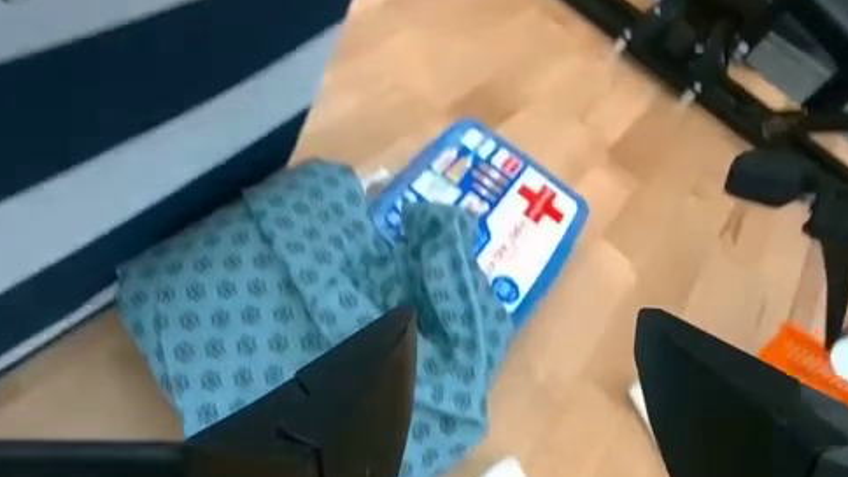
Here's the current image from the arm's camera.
**What's the depth of the teal cloth near (247, 295) in this frame? Reply in plain English.**
The camera is separated from the teal cloth near (247, 295) by 0.284 m.

